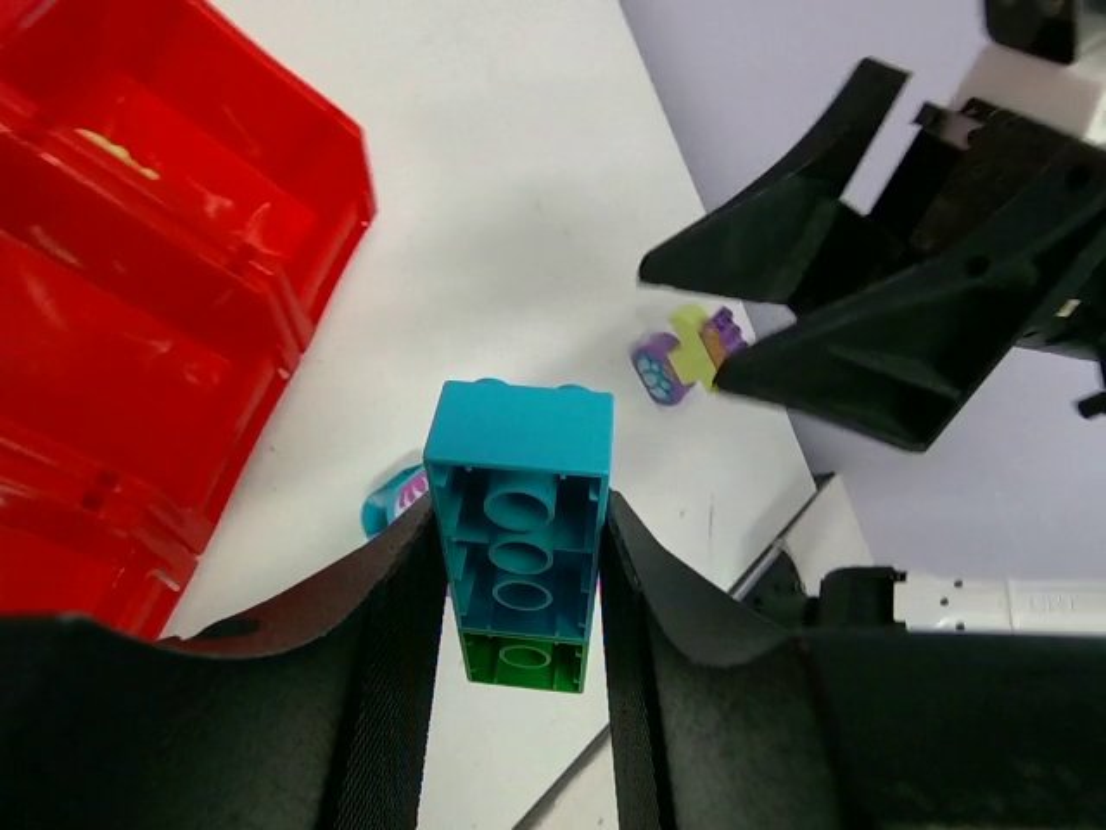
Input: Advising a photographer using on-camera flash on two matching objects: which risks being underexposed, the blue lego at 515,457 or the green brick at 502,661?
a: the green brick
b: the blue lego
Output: a
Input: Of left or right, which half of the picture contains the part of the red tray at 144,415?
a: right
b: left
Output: b
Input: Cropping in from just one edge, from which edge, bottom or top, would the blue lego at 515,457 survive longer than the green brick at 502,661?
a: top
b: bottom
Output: b
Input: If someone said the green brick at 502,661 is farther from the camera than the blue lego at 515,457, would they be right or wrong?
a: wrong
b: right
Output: b
